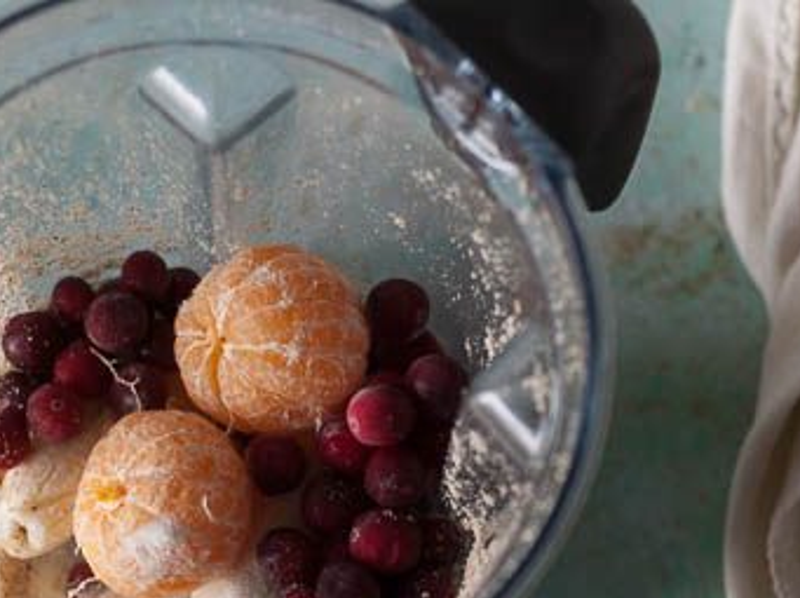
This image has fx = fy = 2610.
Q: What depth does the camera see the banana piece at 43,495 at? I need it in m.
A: Somewhere near 0.723 m.
